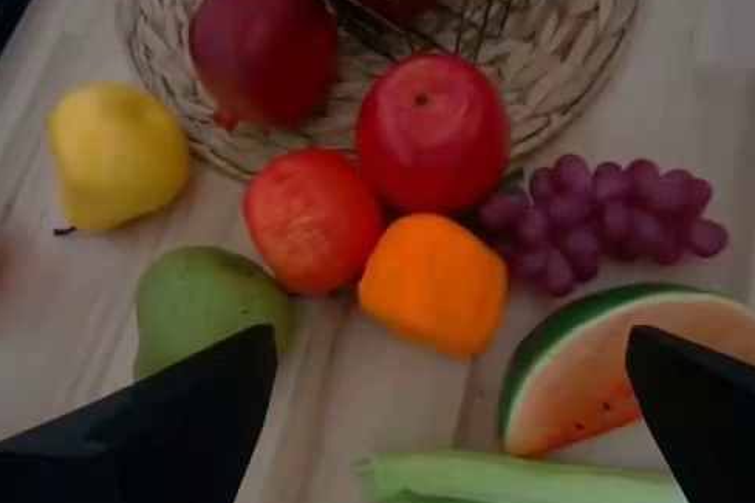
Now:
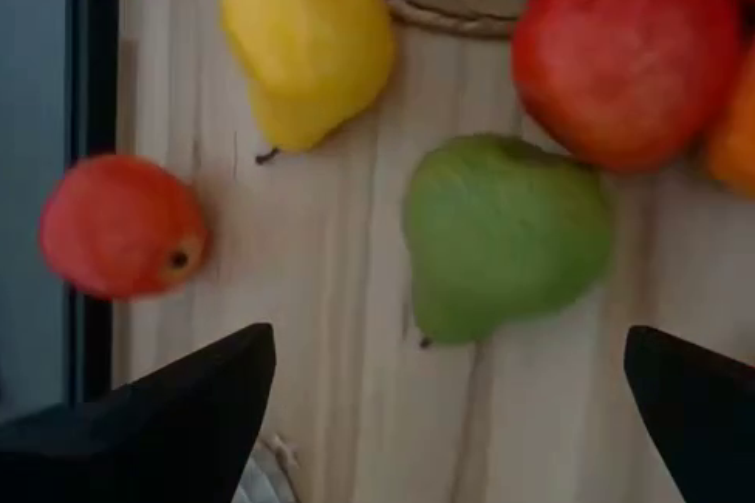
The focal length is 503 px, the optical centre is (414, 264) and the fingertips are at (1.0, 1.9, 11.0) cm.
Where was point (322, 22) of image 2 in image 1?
[127, 144]
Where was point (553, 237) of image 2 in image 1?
[223, 321]
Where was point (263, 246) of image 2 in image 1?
[34, 303]
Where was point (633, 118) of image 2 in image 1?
[296, 255]
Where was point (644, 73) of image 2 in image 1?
[301, 228]
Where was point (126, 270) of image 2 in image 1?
out of view
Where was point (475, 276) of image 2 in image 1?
[167, 339]
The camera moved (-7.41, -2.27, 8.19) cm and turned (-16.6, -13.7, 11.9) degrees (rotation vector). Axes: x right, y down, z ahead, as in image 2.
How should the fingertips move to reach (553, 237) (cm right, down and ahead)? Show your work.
In image 1: (223, 321)
Lens distortion: small
With the camera's turn undone = (223, 321) rotated by (16.6, 13.7, -11.9) degrees = (351, 200)
Parallax in x = 351 - 553 = -202 px
Pixels from centre = 351 - 414 = -63 px
Depth = (focal length × move right - pixels from centre × move ahead) / parallax = (503 × (-7.41) - (-63) × 8.19) / (-202) = (-3727.23 - (-515.97)) / (-202) = -3211.26 / (-202) = 15.9 cm
Right of the camera = (x - centre x) × depth / focal length = (553 - 414) × 15.9 / 503 = 4.4 cm
Down from the camera = (y - centre y) × depth / focal length = (237 - 264) × 15.9 / 503 = -0.9 cm
Offset = (right, down, depth) - fingertips = (4.4, -0.9, 15.9) - (1.0, 1.9, 11.0) = (3.4, -2.8, 4.9) cm
Between the fingers? no
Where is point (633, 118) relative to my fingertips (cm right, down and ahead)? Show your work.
In image 1: (296, 255)
Lens distortion: small
With the camera's turn undone = (296, 255) rotated by (16.6, 13.7, -11.9) degrees = (401, 120)
Parallax in x = 401 - 633 = -232 px
Pixels from centre = 401 - 414 = -13 px
Depth = (focal length × move right - pixels from centre × move ahead) / parallax = (503 × (-7.41) - (-13) × 8.19) / (-232) = (-3727.23 - (-106.47)) / (-232) = -3620.76 / (-232) = 15.6 cm
Right of the camera = (x - centre x) × depth / focal length = (633 - 414) × 15.6 / 503 = 6.8 cm
Down from the camera = (y - centre y) × depth / focal length = (118 - 264) × 15.6 / 503 = -4.5 cm
Offset = (right, down, depth) - fingertips = (6.8, -4.5, 15.6) - (1.0, 1.9, 11.0) = (5.8, -6.4, 4.6) cm
Between the fingers? no
